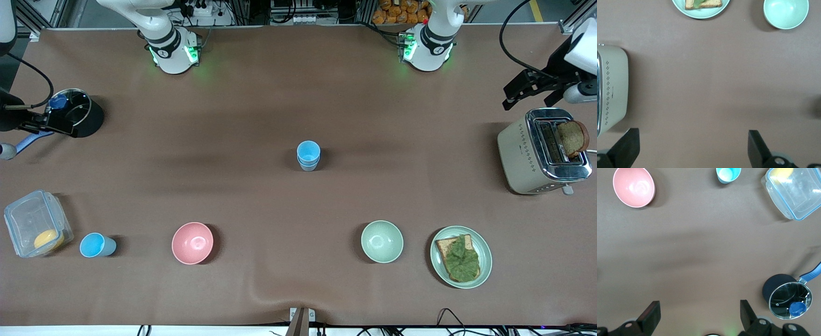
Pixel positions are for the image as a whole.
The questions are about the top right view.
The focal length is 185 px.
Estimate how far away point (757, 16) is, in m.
0.604
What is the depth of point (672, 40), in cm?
60.8
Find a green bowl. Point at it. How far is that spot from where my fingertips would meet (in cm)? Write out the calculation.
Where the fingertips would meet: at (694, 139), depth ≈ 16.4 cm
Green bowl: at (785, 6), depth ≈ 59.0 cm
Ahead = object depth - fingertip depth = 59.0 - 16.4 = 42.6 cm
Right of the fingertips ≈ 26.7 cm
Down from the fingertips ≈ -26.6 cm
Total distance = √(ahead² + right² + down²) = √(42.6² + 26.7² + (-26.6)²) = 56.9 cm
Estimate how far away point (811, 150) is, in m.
0.636
